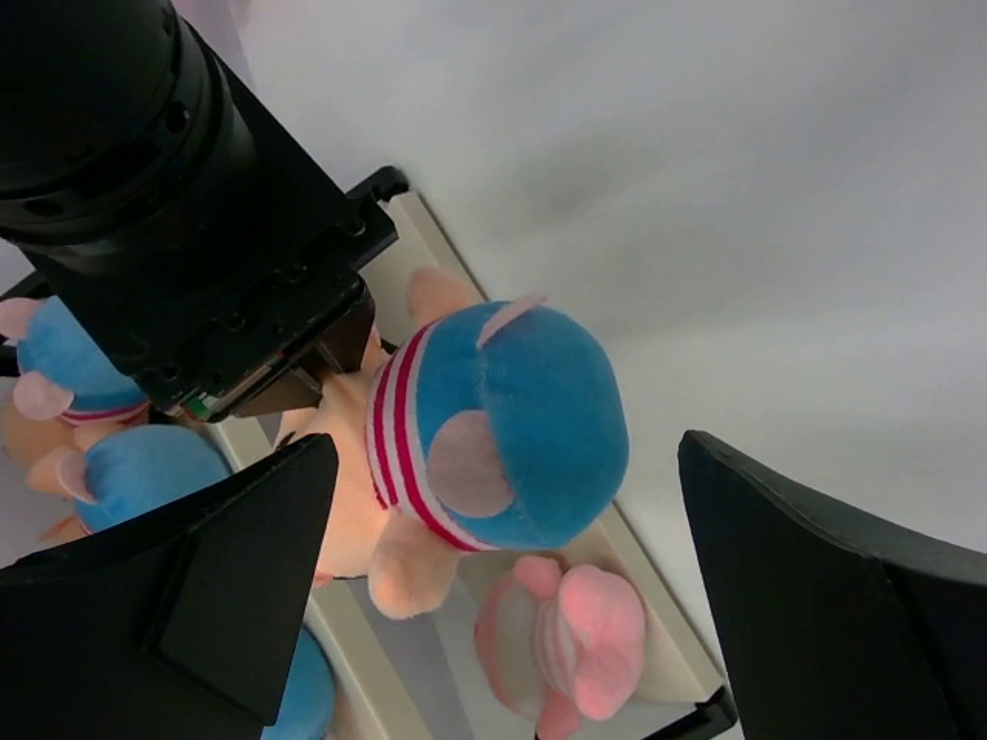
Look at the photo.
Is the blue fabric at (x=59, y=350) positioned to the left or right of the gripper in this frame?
Left
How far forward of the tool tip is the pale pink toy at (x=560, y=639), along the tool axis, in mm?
49 mm
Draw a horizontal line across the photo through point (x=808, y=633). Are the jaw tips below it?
No
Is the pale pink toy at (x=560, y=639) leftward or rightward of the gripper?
Right
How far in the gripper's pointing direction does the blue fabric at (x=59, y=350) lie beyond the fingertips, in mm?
143 mm
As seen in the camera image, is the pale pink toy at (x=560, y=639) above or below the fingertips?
Below
